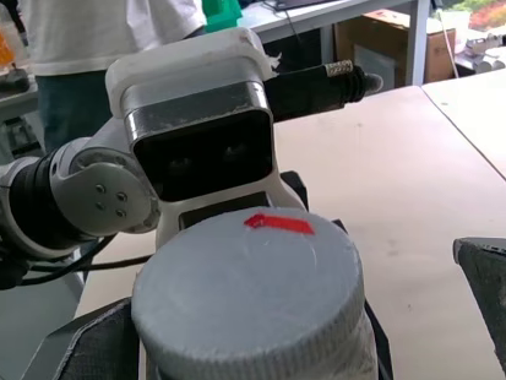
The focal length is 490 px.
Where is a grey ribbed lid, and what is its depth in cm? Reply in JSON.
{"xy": [245, 300], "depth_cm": 8.9}
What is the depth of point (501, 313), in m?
0.084
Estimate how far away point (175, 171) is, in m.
0.135
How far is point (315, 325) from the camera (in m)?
0.081
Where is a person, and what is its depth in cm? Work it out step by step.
Position in the image: (114, 19)
Edge pixels: (31, 61), (205, 25)
Apparent span = √((205 - 31)² + (61 - 25)²) = 178 px
Actual span ≈ 34.9 cm
Distance = focal length · actual span / apparent span = 490 · 34.9 / 178 = 96.1 cm
